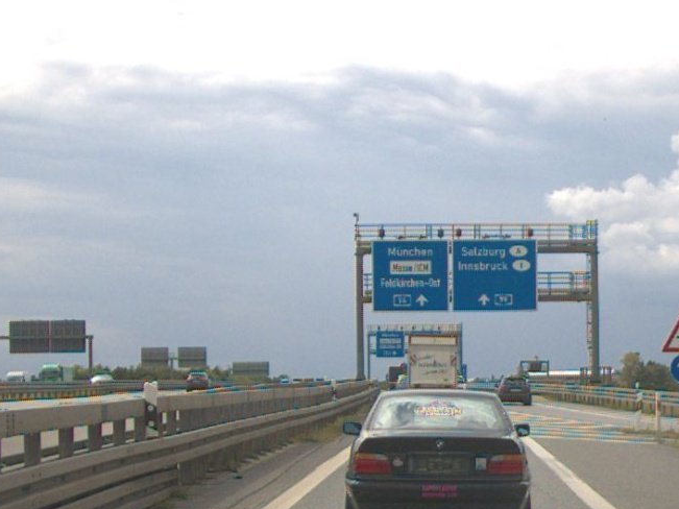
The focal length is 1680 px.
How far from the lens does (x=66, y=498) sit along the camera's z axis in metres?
13.3

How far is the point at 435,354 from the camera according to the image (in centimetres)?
7345

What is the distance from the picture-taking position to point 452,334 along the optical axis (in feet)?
242

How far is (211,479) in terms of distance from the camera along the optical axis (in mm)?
23836

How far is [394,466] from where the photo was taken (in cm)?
1366

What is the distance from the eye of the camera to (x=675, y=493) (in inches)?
821

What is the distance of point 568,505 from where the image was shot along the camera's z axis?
19.1 metres

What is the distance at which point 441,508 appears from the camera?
44.4 feet

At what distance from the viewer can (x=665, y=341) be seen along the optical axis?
42.9m
